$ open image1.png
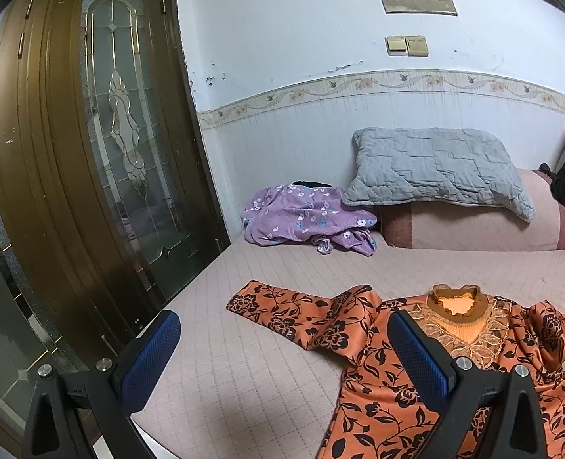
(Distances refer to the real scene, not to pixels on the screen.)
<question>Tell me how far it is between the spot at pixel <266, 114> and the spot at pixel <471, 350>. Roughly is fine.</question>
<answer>1149 millimeters</answer>
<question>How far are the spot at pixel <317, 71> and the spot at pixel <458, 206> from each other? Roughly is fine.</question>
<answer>765 millimeters</answer>
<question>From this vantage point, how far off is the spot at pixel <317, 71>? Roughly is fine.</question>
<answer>877 millimeters</answer>
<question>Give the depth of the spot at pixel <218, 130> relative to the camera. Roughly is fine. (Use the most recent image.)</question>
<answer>1195 millimeters</answer>
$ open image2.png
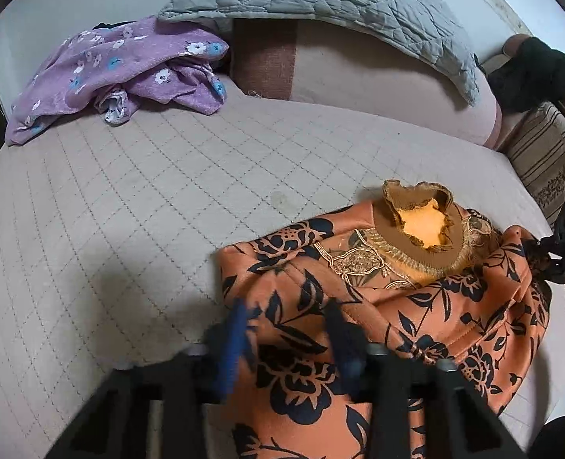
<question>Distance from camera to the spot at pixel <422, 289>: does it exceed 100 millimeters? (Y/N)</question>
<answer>Y</answer>
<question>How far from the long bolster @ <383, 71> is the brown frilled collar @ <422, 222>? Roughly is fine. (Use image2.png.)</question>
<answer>314 millimeters</answer>
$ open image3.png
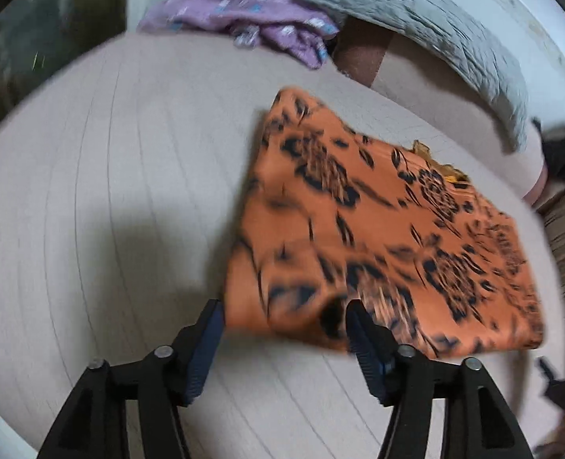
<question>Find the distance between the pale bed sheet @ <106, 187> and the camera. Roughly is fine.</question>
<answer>163 millimeters</answer>
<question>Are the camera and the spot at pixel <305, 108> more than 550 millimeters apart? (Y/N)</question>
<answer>N</answer>
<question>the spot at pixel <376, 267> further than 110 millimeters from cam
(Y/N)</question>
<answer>Y</answer>
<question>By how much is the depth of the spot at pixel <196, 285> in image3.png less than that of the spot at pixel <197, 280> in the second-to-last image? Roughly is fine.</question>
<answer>25 millimeters</answer>
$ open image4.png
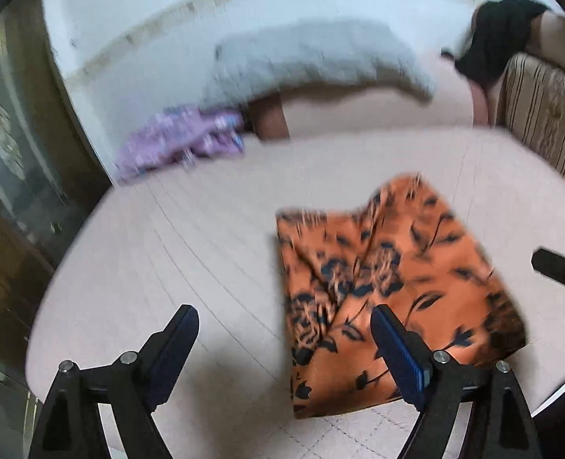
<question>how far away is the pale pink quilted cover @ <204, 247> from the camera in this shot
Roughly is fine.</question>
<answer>361 millimeters</answer>
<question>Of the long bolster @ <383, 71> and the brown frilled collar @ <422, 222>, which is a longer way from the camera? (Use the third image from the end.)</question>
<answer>The long bolster</answer>
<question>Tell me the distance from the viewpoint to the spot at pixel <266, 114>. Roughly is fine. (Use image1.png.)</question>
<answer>1054 millimeters</answer>
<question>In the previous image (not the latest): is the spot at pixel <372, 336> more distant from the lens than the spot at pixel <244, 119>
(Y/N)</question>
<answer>N</answer>
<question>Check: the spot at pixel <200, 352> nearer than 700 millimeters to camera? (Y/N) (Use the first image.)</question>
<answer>Y</answer>
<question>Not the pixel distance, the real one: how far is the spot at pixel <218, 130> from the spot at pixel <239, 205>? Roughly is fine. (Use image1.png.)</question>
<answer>441 millimeters</answer>
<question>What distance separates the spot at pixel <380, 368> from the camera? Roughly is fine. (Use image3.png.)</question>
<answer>66 millimeters</answer>
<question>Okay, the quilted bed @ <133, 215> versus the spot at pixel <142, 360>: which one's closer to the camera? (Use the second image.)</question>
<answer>The spot at pixel <142, 360></answer>
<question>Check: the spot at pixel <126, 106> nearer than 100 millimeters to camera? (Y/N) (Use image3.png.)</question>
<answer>N</answer>
